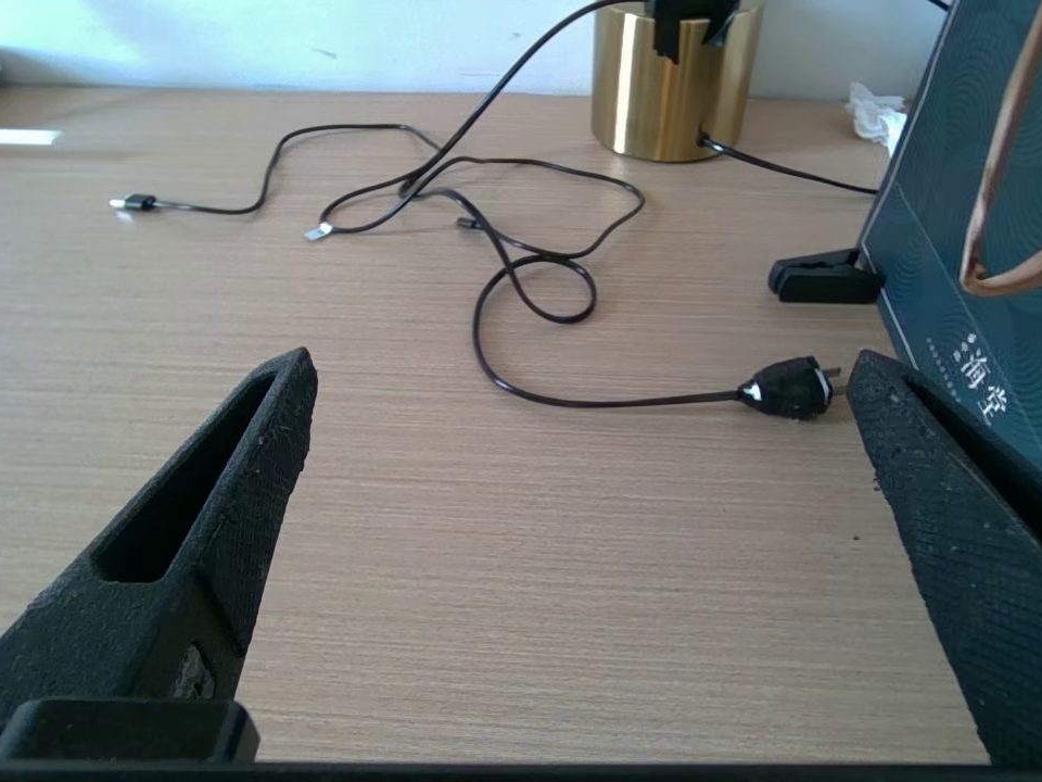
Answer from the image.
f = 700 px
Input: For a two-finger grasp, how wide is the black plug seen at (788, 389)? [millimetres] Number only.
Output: 40
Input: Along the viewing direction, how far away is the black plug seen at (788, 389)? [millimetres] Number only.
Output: 344
